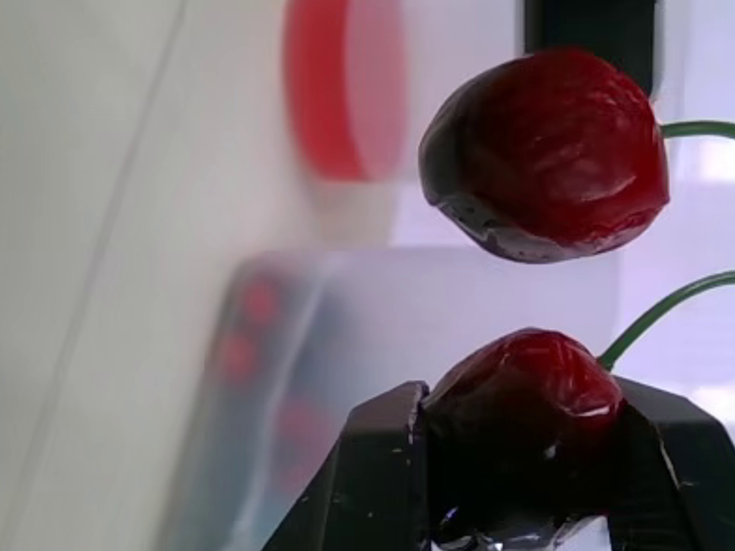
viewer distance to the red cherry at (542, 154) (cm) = 8
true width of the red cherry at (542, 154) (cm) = 3
